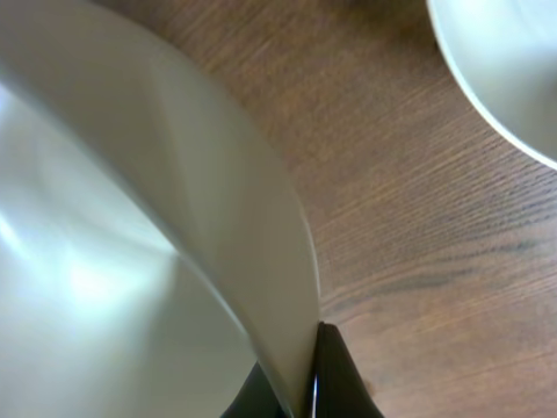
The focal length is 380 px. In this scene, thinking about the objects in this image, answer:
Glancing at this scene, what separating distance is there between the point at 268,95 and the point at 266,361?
0.17m

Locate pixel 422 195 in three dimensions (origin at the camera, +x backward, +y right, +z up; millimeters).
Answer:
(-202, 79, 7)

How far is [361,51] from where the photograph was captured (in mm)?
182

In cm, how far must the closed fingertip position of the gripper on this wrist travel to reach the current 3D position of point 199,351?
6.2

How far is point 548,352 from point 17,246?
0.28 metres

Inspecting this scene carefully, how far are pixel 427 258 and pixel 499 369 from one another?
9.5 centimetres

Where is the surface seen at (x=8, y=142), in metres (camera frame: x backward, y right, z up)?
(-0.133, -0.093, 0.023)

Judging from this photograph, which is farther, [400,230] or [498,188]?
[400,230]

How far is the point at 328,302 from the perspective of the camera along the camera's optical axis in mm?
250

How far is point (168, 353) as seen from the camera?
0.15 meters

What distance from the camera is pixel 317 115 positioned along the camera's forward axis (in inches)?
7.94

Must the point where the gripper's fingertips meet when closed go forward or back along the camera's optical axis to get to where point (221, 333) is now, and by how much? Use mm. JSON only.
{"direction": "forward", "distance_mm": 47}

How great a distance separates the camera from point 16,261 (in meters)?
0.15

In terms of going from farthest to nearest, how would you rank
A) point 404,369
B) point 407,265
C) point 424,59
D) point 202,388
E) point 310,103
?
point 404,369 > point 407,265 > point 310,103 > point 424,59 > point 202,388

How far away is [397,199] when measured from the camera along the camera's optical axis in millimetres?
207

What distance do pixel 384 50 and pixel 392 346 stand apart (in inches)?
7.33

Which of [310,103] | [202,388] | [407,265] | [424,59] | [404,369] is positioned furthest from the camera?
[404,369]

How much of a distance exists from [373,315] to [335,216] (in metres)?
0.07

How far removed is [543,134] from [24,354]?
0.21 m

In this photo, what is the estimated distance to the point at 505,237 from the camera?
0.653 ft

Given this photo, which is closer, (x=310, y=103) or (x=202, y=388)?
(x=202, y=388)

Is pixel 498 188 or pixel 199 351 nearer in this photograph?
pixel 199 351

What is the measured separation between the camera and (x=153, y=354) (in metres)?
0.15

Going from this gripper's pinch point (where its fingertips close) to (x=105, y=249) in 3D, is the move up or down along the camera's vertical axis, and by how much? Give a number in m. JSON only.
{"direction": "up", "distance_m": 0.019}

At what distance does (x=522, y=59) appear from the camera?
162mm

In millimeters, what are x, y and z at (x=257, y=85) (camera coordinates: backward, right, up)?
(-205, -11, 67)

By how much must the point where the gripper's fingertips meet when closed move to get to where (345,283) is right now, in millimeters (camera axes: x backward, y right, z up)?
(-145, 39, -13)
